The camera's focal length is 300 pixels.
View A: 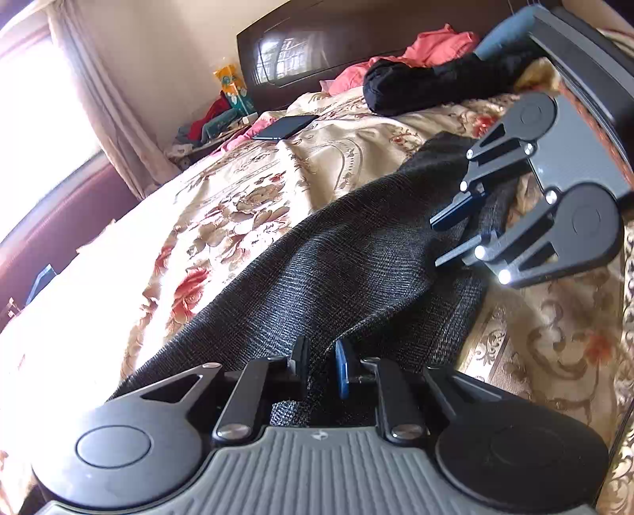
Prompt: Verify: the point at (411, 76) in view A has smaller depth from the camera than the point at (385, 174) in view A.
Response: No

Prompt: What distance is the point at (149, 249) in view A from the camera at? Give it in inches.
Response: 19.4in

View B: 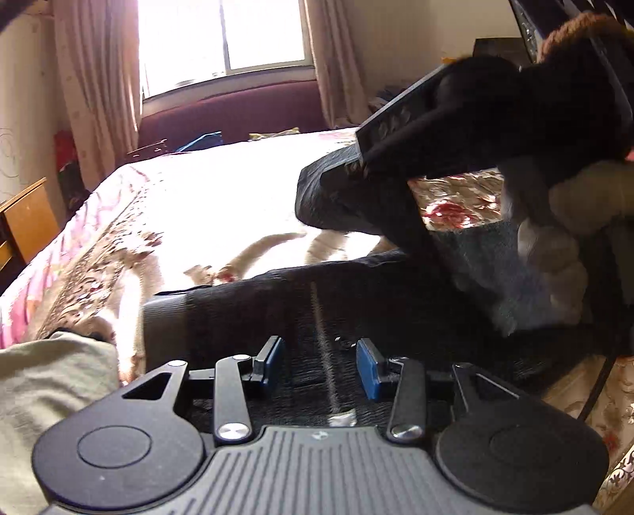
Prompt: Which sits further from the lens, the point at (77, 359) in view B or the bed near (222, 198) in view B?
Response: The bed near (222, 198) in view B

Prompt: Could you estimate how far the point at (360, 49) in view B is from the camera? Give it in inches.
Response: 69.8in

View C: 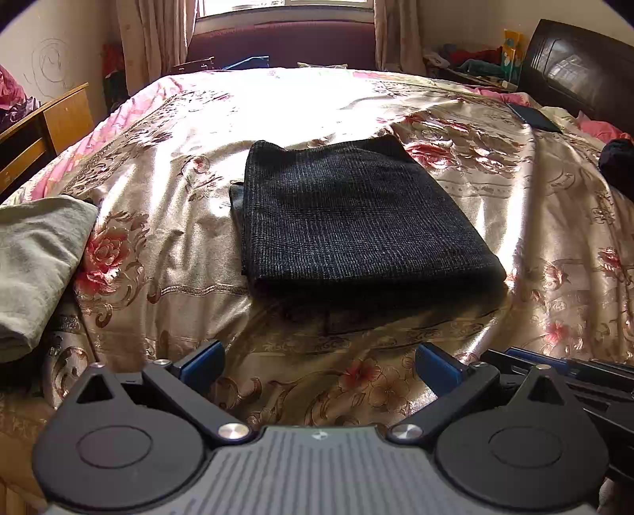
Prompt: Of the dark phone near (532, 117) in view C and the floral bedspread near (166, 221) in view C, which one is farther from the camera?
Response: The dark phone

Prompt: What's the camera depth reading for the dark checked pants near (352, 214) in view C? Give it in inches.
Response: 9.9in

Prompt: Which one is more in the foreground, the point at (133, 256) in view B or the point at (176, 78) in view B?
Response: The point at (133, 256) in view B

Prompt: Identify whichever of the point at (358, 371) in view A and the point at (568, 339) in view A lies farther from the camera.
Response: The point at (568, 339) in view A

